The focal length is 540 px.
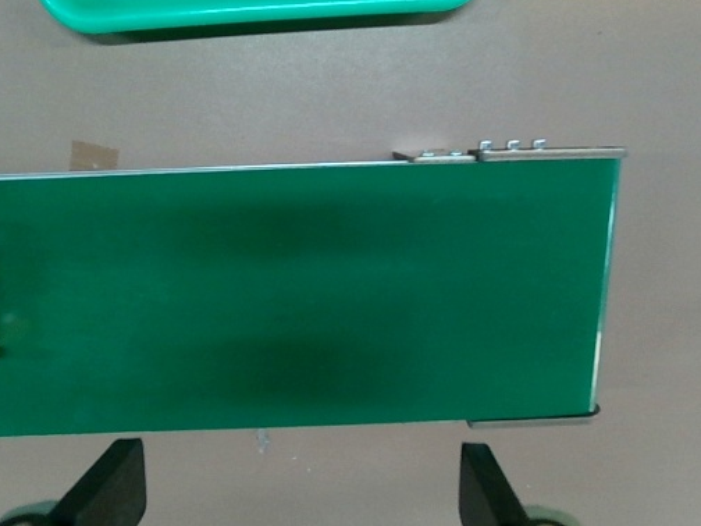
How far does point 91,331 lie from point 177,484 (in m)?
0.169

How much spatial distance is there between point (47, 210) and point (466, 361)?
239mm

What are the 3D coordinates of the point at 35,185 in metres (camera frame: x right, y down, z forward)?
(-0.161, -0.039, 0.271)

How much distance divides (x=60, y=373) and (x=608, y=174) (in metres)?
0.318

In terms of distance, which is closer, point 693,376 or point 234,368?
point 234,368

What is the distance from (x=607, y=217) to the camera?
29.1 cm

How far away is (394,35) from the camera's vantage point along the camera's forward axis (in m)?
0.323

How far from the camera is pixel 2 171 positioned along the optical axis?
336 millimetres

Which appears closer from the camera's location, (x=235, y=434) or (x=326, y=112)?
(x=326, y=112)

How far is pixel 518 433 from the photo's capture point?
400 millimetres

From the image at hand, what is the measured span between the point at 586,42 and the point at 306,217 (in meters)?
0.206

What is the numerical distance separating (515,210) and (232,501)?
0.299m

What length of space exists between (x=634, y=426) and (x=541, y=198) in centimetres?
22.5

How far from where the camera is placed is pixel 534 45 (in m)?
0.327

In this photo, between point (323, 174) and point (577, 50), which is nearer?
point (323, 174)

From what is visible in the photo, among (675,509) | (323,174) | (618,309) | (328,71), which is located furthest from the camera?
(675,509)

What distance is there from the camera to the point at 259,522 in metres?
0.412

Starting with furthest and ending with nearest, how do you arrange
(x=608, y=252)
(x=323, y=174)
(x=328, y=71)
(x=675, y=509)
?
(x=675, y=509), (x=328, y=71), (x=608, y=252), (x=323, y=174)

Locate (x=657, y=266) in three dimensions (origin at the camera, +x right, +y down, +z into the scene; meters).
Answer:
(0.209, 0.002, 0.368)

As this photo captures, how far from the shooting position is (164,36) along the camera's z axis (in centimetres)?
31.9

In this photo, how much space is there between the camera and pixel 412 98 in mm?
334

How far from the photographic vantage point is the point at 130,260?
283mm

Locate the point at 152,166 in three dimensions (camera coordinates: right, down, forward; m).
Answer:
(-0.126, -0.061, 0.339)
